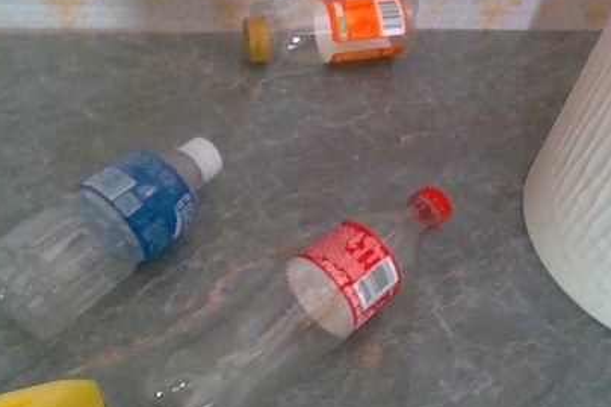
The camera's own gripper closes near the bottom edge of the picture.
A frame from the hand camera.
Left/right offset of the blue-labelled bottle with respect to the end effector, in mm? left 192 mm
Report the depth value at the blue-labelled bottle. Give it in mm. about 350 mm
